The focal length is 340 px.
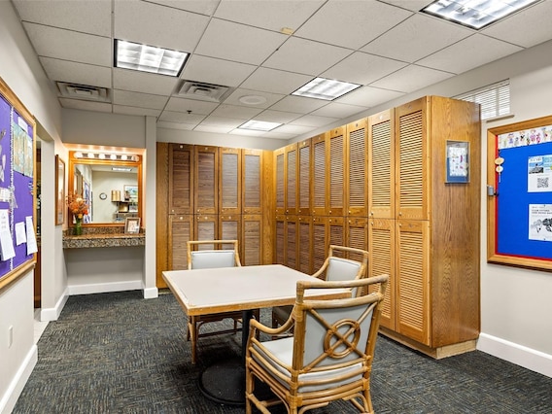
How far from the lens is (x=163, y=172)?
16.6 ft

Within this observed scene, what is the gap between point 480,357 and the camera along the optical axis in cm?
309

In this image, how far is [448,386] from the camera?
8.42 ft

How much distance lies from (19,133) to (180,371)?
2107mm

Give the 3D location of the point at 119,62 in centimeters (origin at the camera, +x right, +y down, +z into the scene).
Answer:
(-149, -137, 318)

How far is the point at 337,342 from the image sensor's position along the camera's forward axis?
1.65 meters

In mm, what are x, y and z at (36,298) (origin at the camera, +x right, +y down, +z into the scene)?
(-3063, 1174, 4251)

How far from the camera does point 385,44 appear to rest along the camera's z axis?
9.43ft

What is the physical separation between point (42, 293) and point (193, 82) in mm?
2944

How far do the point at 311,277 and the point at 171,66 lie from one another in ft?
7.94

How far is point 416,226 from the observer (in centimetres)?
312

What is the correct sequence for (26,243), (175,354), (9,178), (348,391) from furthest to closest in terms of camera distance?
(175,354) > (26,243) > (9,178) > (348,391)

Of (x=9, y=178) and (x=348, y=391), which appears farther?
(x=9, y=178)

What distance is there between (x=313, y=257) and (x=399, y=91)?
7.57ft

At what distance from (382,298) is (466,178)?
2023mm

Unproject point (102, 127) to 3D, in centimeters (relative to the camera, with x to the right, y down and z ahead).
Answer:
(-247, -113, 476)

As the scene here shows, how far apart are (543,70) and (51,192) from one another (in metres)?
4.90

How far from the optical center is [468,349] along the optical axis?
10.6 feet

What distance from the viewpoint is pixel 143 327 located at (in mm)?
3672

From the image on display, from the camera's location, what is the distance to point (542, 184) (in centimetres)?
283

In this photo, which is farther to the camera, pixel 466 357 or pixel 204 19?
pixel 466 357

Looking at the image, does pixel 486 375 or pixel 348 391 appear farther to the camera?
pixel 486 375

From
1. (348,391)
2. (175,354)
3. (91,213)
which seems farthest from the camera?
(91,213)
